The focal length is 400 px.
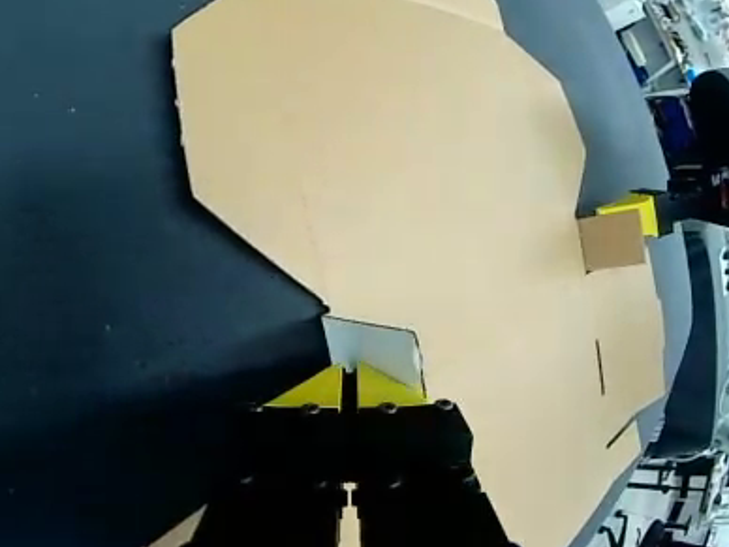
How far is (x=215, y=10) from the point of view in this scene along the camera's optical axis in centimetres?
11.1

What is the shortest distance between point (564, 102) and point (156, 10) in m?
0.274

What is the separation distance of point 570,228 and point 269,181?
0.194 m

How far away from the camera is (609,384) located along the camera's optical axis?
0.805ft

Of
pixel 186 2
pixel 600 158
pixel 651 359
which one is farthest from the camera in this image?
pixel 600 158

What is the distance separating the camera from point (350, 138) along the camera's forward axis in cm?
13.9

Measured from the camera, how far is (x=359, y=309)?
0.133 metres

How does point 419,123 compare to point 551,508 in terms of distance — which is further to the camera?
point 551,508

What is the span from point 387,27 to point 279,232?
11.6 centimetres

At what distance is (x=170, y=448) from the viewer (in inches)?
3.72

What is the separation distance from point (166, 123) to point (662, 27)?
4482mm

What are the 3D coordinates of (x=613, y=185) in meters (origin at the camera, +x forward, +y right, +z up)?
(0.297, 0.223, 0.071)

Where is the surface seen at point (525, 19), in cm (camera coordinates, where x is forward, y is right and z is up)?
(25.6, 13.5, 20.2)

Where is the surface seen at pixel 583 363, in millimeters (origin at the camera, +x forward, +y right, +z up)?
(222, 139, -61)

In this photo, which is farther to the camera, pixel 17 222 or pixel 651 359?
pixel 651 359

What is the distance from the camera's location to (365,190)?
0.458 feet

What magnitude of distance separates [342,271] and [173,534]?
10.3cm

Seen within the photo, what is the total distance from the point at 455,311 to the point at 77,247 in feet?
0.447

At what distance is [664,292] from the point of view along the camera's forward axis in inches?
14.69

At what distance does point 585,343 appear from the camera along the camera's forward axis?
226mm

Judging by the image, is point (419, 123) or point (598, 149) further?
point (598, 149)

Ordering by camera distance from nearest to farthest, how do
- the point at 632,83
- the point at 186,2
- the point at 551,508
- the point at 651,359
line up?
1. the point at 186,2
2. the point at 551,508
3. the point at 651,359
4. the point at 632,83

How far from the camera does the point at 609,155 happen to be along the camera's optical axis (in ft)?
1.006
